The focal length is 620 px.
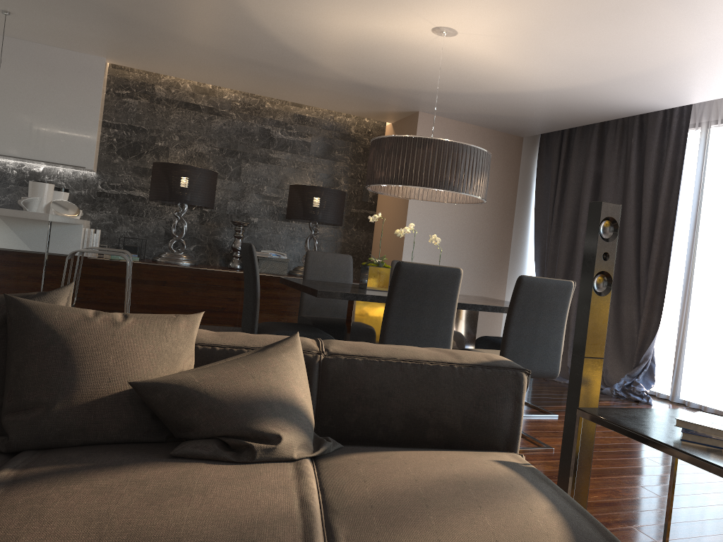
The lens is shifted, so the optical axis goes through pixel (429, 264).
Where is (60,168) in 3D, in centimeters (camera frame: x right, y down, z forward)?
(-349, -91, 587)

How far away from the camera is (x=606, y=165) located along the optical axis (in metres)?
6.11

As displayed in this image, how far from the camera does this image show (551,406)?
4.69m

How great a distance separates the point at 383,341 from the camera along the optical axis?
10.0 feet

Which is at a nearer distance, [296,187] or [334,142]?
[296,187]

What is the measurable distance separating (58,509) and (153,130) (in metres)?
5.74

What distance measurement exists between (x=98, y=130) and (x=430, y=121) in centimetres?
315

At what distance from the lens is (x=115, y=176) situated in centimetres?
608

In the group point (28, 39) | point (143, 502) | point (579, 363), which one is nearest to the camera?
point (143, 502)

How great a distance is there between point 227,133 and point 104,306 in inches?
84.9

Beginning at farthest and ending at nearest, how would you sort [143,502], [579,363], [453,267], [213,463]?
[453,267], [579,363], [213,463], [143,502]

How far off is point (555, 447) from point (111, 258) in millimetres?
4137

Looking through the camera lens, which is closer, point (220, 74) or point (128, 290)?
point (128, 290)

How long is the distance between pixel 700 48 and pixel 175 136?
489 centimetres

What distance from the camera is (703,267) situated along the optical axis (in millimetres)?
5269

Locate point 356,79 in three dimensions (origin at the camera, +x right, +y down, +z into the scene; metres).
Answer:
(-0.64, -1.63, 5.44)

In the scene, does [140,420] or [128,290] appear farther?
[128,290]

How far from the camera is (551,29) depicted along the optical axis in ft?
12.6

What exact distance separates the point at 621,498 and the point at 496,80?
3378 mm

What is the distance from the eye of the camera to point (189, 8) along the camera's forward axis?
4.22m

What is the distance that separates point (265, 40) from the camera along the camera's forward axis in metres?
4.69

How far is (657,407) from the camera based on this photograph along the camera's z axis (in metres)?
5.15

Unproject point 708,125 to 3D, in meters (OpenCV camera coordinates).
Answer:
(2.45, -1.23, 5.45)
